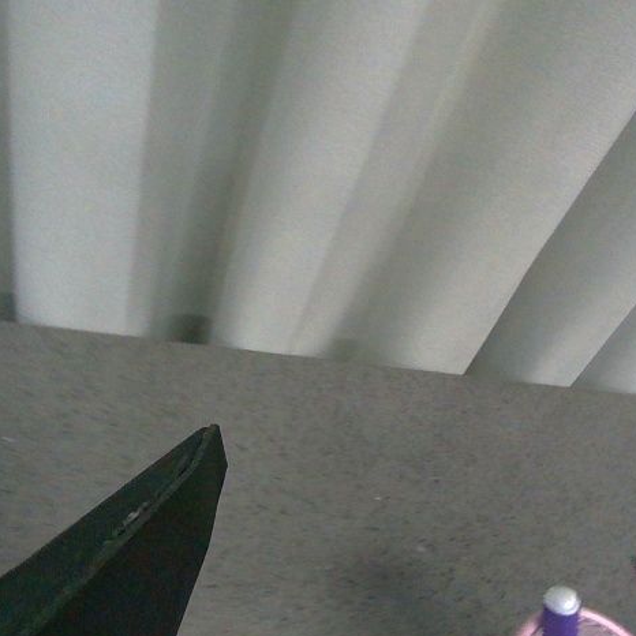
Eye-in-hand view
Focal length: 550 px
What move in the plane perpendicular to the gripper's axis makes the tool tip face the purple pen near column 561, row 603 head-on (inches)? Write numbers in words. three inches to the right; six inches down
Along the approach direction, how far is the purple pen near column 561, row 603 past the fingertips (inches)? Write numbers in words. three inches
